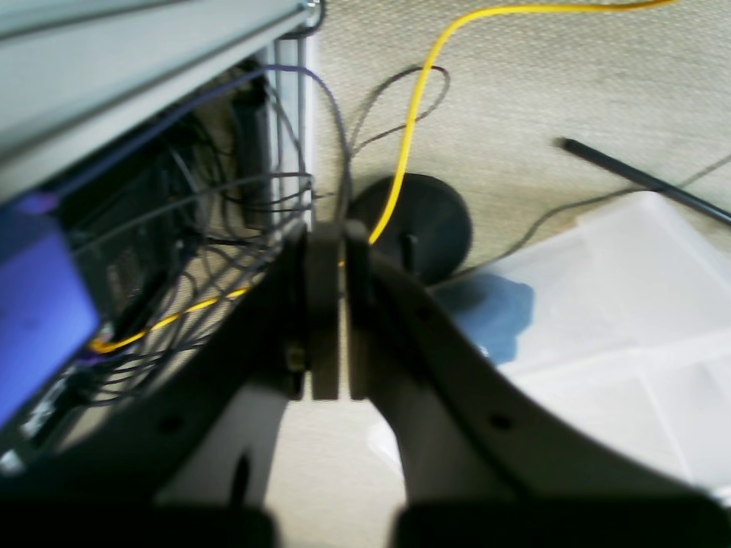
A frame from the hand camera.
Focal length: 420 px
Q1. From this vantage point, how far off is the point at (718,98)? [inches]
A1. Maybe 22.4 in.

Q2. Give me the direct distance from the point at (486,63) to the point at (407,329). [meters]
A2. They're about 0.568 m apart.

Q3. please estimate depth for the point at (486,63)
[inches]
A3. The camera is 21.6 in from the point at (486,63).

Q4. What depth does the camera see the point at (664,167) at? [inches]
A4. The depth is 24.7 in.

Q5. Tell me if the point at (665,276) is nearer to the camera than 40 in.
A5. yes

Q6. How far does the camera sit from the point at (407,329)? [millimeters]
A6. About 79 mm from the camera.

